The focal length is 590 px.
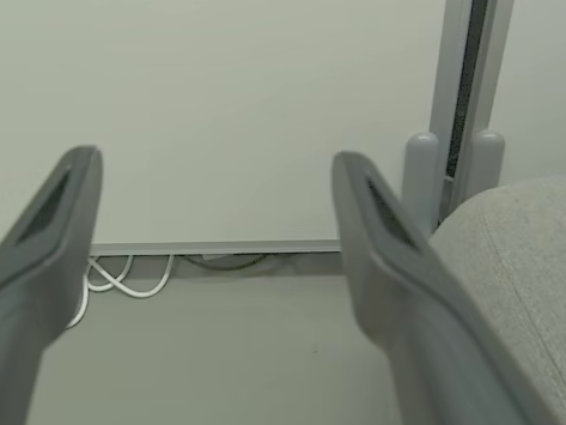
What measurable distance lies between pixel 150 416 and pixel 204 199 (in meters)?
0.27

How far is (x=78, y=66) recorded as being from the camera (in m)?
0.67

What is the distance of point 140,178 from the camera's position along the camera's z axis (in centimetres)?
76.1

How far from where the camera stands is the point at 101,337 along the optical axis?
78.9 centimetres

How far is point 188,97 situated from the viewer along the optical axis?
2.299 ft

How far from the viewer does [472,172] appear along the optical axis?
0.79m

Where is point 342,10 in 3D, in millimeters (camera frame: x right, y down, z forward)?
(68, -230, 654)

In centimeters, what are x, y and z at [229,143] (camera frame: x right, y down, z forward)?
(-7.0, -8.9, 74.1)

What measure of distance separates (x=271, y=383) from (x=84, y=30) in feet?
1.57

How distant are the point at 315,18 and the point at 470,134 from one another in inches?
10.09

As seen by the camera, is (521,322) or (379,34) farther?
(379,34)

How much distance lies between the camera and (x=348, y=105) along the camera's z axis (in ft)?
2.37

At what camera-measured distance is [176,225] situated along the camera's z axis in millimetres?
809

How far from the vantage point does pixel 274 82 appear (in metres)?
0.70

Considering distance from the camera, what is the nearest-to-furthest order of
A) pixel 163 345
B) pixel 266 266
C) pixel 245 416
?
pixel 245 416, pixel 163 345, pixel 266 266

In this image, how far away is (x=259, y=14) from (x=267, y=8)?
12 millimetres

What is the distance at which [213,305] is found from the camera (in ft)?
2.78

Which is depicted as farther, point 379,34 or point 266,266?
point 266,266

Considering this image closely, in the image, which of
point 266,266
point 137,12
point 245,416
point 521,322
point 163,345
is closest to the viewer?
point 521,322

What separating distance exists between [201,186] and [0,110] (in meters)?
0.27

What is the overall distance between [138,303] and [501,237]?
565mm

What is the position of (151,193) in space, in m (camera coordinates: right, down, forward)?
(-0.178, -0.026, 0.776)

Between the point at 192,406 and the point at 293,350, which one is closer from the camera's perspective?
the point at 192,406
